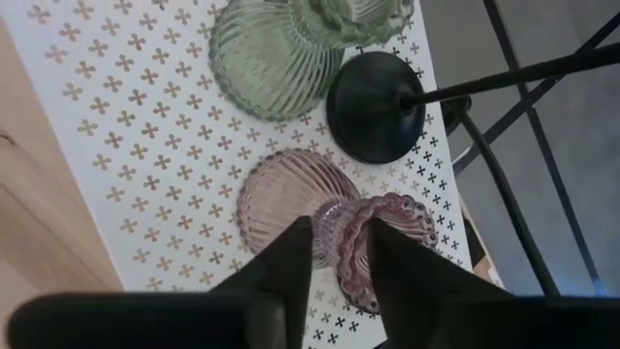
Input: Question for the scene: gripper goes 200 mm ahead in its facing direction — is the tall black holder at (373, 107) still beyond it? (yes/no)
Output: no
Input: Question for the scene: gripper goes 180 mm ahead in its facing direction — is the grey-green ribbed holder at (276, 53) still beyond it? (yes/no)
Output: no
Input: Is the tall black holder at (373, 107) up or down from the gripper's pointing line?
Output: To aim directly at the tall black holder at (373, 107), the end effector must shift, in its own frame, up.
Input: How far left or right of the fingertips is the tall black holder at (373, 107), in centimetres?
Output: 2.6 cm to the right or so.
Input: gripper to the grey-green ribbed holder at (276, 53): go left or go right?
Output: Left, as far as I can tell.
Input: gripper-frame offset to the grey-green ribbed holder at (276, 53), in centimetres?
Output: The gripper should go 2.8 cm to the left, 5.8 cm up and 7.8 cm forward.
